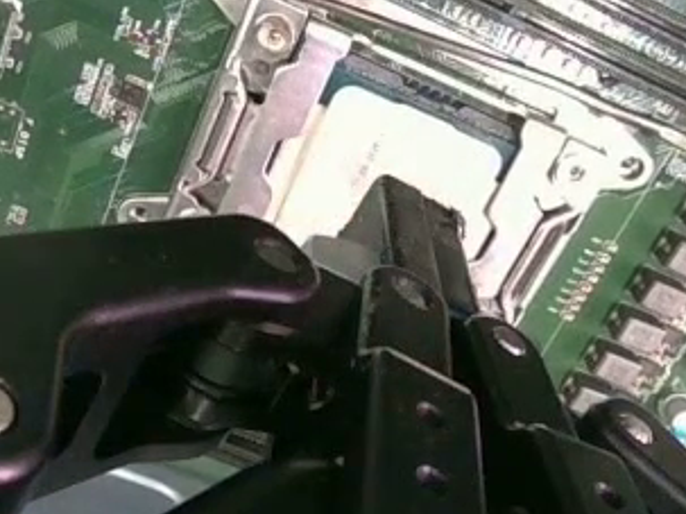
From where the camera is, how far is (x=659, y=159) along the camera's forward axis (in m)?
0.198

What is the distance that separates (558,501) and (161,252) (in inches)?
1.97

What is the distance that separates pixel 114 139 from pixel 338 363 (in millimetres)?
109

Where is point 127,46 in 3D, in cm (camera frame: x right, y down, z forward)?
(-4.5, -4.4, 18.9)

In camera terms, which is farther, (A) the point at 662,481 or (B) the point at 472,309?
(B) the point at 472,309

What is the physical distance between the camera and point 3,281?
84mm

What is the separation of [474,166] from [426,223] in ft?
0.155

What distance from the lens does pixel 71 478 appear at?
9.6 cm

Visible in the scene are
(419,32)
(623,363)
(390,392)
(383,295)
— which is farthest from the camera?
(623,363)

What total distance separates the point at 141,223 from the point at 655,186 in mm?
136

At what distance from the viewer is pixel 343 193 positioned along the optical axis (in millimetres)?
194

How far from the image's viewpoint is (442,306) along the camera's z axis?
12.3 centimetres

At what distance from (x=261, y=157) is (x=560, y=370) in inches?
3.60

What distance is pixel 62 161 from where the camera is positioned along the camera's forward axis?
0.655 ft

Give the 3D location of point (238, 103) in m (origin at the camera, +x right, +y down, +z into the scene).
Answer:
(-0.022, -0.032, 0.188)

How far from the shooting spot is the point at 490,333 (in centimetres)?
12.5

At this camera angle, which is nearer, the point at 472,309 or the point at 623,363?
the point at 472,309

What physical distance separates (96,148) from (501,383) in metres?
0.120

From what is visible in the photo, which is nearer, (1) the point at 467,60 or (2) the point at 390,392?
(2) the point at 390,392

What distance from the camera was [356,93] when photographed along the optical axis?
0.606ft

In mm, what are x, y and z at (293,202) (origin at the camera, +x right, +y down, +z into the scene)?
(-11, -12, 195)

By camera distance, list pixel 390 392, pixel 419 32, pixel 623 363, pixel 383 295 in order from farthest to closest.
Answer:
pixel 623 363 > pixel 419 32 > pixel 383 295 > pixel 390 392

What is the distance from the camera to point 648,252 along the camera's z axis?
20.8 cm
